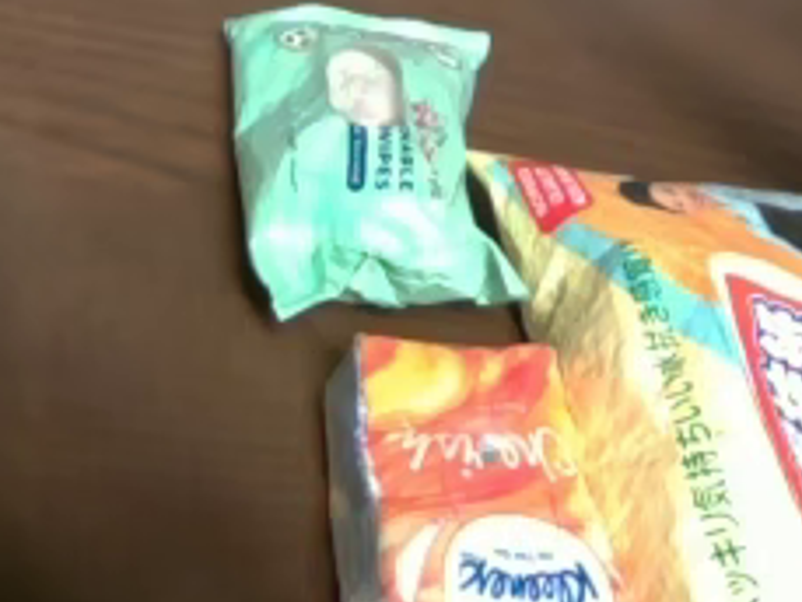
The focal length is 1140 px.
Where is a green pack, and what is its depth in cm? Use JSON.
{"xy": [355, 85], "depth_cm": 31.7}
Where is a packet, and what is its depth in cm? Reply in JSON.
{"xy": [705, 285], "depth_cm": 26.4}
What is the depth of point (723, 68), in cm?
43.2
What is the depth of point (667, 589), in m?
0.22
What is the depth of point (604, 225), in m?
0.28
